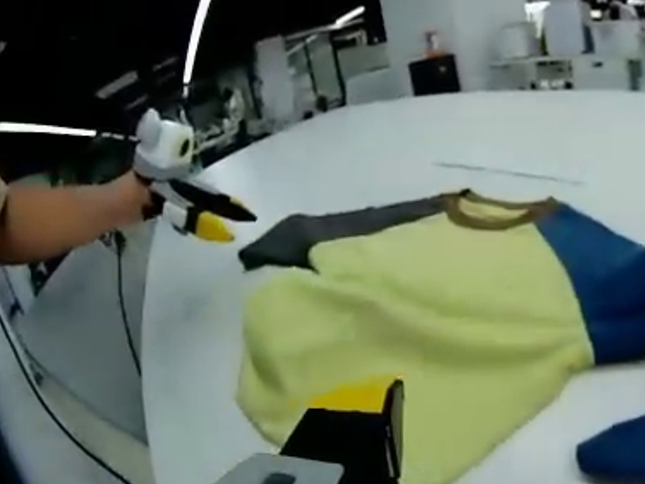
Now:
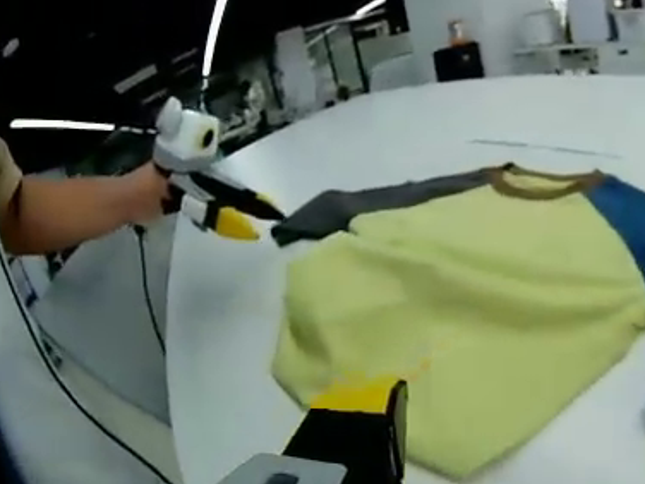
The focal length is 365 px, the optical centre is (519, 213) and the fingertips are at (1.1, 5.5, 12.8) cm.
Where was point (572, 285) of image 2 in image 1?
[513, 323]
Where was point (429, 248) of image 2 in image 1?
[379, 282]
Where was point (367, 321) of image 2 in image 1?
[318, 357]
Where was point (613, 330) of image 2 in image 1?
[550, 370]
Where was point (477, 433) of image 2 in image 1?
[414, 469]
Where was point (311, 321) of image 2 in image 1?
[267, 354]
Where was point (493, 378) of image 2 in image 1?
[430, 416]
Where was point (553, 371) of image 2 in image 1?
[485, 413]
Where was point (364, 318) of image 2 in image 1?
[315, 353]
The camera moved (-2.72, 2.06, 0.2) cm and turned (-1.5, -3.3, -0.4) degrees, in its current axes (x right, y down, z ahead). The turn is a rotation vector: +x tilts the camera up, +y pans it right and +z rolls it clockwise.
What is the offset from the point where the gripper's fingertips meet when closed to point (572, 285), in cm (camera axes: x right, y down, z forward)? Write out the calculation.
Match in image 1: (513, 323)
Lens distortion: small
With the camera's turn undone = (513, 323) rotated by (1.5, 3.3, 0.4) degrees = (533, 313)
Parallax in x = 533 - 572 = -39 px
Pixels from centre = 533 - 519 = 14 px
Depth = (focal length · move right - pixels from centre · move ahead) / parallax = (365 · (-2.72) - 14 · 0.2) / (-39) = (-992.8 - 2.8) / (-39) = -995.6 / (-39) = 25.5 cm
Right of the camera ≈ 3.8 cm
Down from the camera ≈ 5.2 cm
Offset = (right, down, depth) - fingertips = (3.8, 5.2, 25.5) - (1.1, 5.5, 12.8) = (2.7, -0.3, 12.7) cm
If I closed now, would that point be between the fingertips? no
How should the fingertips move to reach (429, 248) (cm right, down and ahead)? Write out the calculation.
Match in image 1: (379, 282)
Lens distortion: too large to triangulate
Estimated depth ≈ 27.8 cm
Right of the camera = (x - centre x) · depth / focal length = (429 - 519) · 27.8 / 365 = -6.9 cm
Down from the camera = (y - centre y) · depth / focal length = (248 - 213) · 27.8 / 365 = 2.7 cm
Offset = (right, down, depth) - fingertips = (-6.9, 2.7, 27.8) - (1.1, 5.5, 12.8) = (-8.0, -2.8, 15.0) cm
If I closed now, would that point be between the fingertips? no
